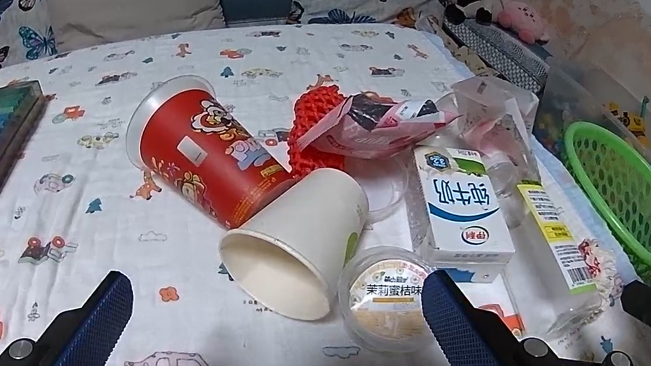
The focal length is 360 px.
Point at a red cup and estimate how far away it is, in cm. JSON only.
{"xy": [205, 156], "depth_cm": 23.3}
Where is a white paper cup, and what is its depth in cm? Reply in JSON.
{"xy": [298, 243], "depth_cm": 18.1}
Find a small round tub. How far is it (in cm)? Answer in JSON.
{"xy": [388, 298], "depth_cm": 19.9}
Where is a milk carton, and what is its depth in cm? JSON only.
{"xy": [461, 208], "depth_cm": 22.7}
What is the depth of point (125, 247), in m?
0.251
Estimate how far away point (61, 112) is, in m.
0.398
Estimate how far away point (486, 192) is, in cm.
23.5
